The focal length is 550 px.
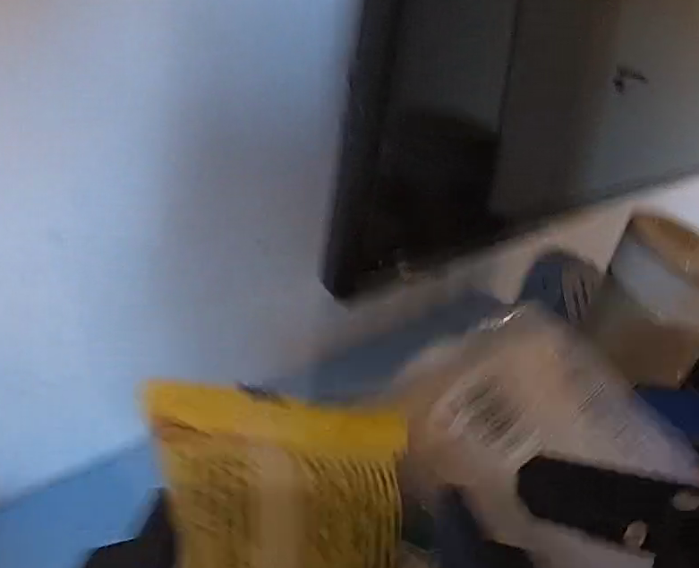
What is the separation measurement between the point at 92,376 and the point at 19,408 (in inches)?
1.77

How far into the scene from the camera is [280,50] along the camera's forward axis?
0.251 m

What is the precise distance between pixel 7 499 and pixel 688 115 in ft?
1.975

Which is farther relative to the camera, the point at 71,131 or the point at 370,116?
the point at 71,131

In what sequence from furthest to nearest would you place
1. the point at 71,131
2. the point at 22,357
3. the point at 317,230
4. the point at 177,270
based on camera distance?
the point at 317,230 → the point at 177,270 → the point at 22,357 → the point at 71,131

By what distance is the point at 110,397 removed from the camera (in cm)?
28.7

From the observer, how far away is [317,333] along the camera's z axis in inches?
15.54

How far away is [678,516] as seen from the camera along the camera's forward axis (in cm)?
9.8

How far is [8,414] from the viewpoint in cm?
24.0

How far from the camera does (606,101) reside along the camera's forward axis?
282 mm

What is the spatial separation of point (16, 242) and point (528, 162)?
23.3 centimetres

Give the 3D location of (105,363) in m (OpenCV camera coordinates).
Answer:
(-0.131, 0.040, 0.273)

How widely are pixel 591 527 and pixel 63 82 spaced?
0.233 m

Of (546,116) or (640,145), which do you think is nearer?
(546,116)

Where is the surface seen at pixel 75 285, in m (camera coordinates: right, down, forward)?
(-0.129, -0.002, 0.238)

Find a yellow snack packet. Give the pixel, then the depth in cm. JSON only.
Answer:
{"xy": [279, 550], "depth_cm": 9.8}

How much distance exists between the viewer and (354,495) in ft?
0.332

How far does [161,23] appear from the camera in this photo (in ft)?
0.667

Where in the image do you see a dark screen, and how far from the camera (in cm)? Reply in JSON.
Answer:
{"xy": [530, 12], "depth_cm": 19.8}
